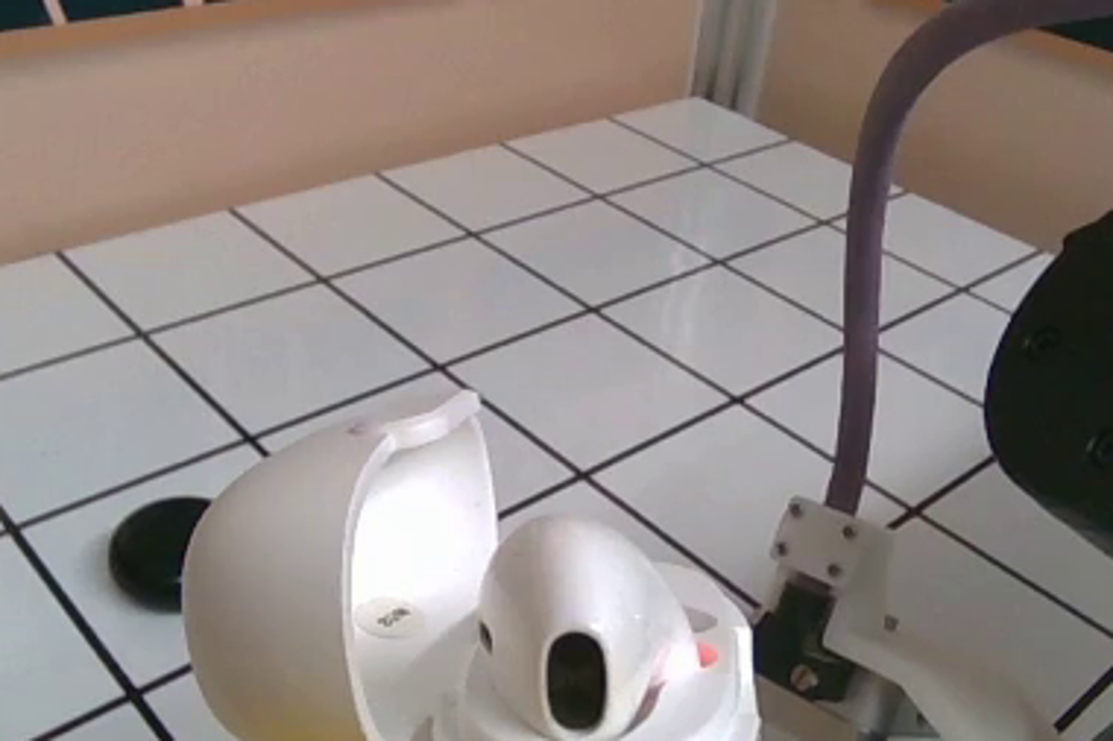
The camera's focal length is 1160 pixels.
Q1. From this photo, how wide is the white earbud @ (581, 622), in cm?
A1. 1.3

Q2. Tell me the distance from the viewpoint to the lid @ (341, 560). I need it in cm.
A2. 7.0

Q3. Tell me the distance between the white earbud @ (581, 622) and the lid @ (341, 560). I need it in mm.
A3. 15

